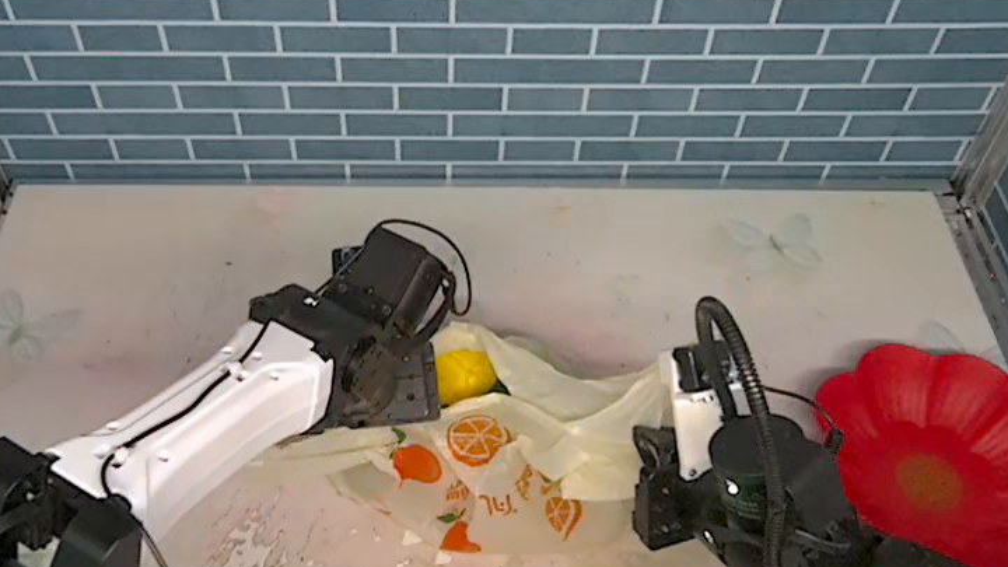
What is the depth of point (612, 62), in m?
1.132
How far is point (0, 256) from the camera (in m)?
1.174
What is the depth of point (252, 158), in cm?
125.0
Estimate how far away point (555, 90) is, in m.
1.166
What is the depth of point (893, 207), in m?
1.235
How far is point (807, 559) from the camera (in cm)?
59.5
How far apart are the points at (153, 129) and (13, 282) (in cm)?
23.5
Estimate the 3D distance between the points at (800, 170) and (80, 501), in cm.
101.7
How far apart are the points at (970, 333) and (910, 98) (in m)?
0.276
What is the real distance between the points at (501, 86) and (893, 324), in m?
0.501
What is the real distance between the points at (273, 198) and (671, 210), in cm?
47.4
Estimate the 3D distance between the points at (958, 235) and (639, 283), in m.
0.401
